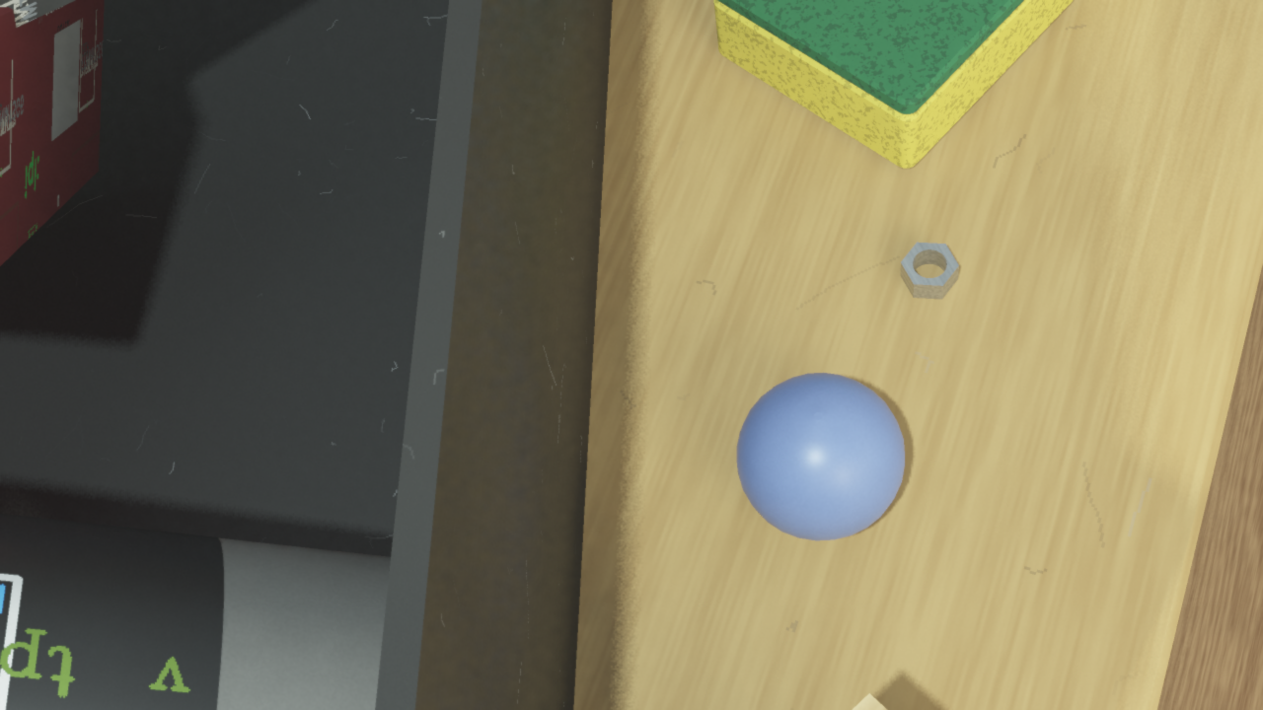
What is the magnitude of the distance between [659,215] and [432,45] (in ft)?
0.288

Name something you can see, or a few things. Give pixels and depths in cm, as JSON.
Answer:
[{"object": "ball", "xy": [820, 457], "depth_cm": 48.6}]

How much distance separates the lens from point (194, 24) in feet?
2.022

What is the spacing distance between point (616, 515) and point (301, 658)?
0.457ft

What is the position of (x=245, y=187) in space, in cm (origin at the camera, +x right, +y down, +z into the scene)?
(-10.6, -4.6, 58.5)

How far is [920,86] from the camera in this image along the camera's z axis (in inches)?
21.47

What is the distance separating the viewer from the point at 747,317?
0.551 metres

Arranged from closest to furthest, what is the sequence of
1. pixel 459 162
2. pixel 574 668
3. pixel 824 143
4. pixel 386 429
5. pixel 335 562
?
pixel 459 162
pixel 335 562
pixel 574 668
pixel 386 429
pixel 824 143

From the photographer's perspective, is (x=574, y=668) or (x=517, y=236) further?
(x=574, y=668)

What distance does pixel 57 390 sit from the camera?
557 mm

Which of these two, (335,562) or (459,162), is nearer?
(459,162)

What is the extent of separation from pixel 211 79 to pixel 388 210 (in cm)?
7.2

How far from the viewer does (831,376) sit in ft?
1.645

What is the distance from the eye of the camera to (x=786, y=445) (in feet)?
1.604

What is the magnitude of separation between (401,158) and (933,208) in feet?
0.476

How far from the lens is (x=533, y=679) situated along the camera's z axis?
0.440 meters

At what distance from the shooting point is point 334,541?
1.727 feet

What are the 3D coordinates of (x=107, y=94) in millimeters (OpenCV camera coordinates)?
(-149, -74, 606)
